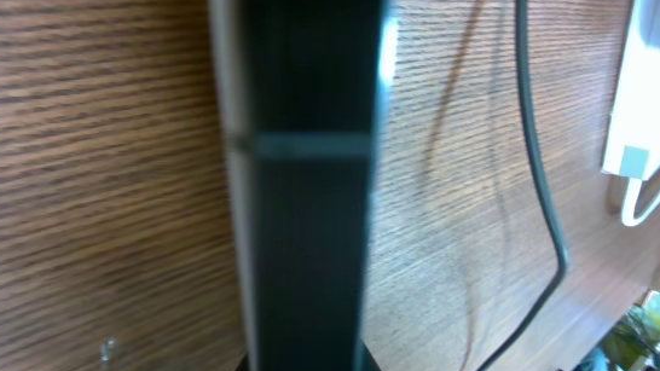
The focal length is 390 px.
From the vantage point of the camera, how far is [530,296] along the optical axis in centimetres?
29.5

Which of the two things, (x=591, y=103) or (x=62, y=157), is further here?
(x=591, y=103)

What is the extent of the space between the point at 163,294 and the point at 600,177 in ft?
1.00

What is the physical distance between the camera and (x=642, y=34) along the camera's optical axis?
0.683ft

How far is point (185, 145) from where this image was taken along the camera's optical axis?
0.287 ft

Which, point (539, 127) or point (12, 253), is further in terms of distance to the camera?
point (539, 127)

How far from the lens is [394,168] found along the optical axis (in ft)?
0.45

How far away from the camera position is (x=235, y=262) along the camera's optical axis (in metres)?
0.11

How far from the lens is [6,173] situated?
0.07 metres

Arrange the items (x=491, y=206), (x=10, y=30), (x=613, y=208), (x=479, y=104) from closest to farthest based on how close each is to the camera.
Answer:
1. (x=10, y=30)
2. (x=479, y=104)
3. (x=491, y=206)
4. (x=613, y=208)

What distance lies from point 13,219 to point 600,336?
2.424 feet

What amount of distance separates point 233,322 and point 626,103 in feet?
0.83

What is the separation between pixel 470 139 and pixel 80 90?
137mm

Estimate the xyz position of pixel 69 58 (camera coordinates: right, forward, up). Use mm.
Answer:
(-47, 68, 23)

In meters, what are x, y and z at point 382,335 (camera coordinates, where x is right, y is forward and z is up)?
(0.024, 0.177, -0.068)

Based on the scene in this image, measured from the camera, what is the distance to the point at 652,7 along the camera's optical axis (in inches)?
7.79

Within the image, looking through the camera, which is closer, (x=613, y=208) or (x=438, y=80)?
(x=438, y=80)

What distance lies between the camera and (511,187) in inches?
8.00

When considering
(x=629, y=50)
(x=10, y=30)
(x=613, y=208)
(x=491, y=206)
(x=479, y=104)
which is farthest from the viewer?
(x=613, y=208)

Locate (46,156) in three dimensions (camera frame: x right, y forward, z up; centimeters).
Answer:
(-5.4, 7.1, 0.6)

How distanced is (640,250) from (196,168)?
1.978 ft

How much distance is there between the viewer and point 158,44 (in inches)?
3.00

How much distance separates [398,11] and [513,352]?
315 millimetres
